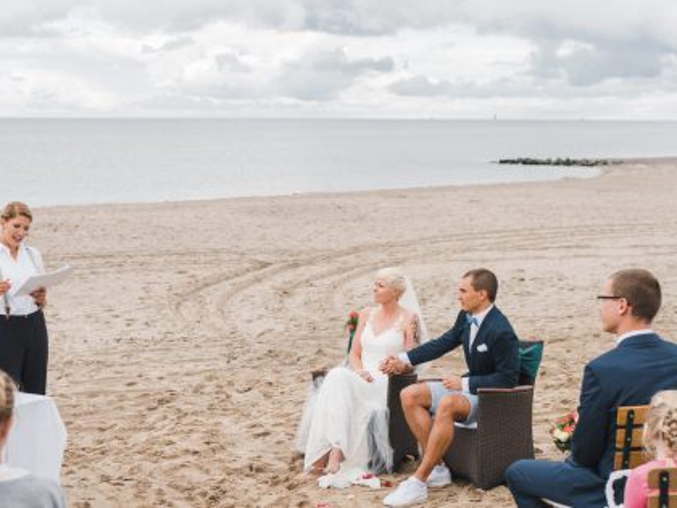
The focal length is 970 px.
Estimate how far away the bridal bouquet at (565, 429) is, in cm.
615.2
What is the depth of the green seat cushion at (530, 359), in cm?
684.0
